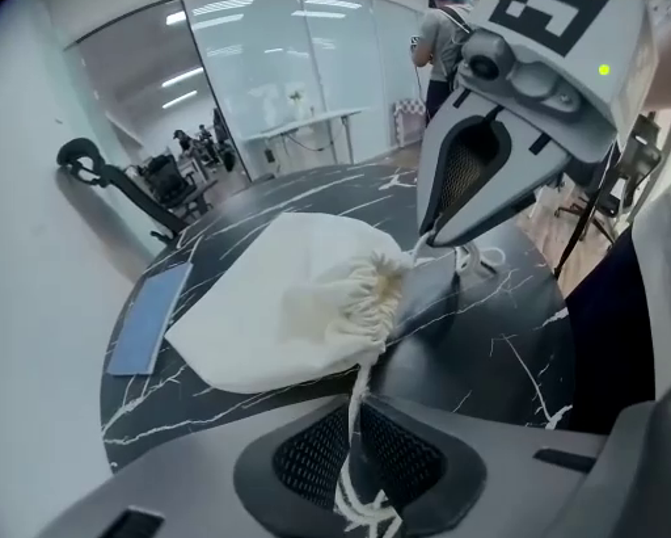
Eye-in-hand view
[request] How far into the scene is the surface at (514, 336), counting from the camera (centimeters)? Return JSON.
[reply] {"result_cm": 14.0}
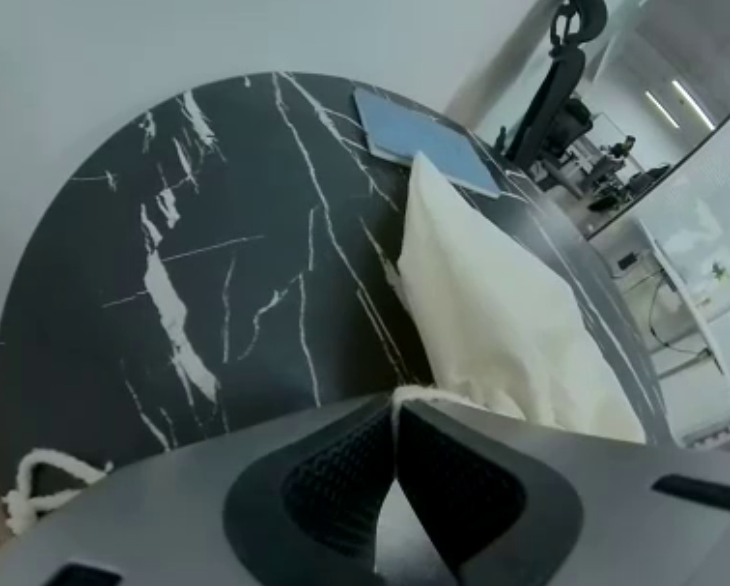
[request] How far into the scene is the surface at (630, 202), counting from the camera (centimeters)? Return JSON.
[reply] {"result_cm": 147.3}
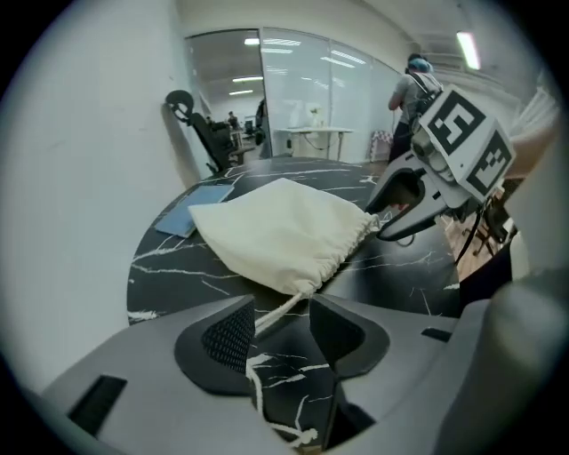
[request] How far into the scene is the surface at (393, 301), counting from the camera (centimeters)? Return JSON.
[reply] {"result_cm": 13.3}
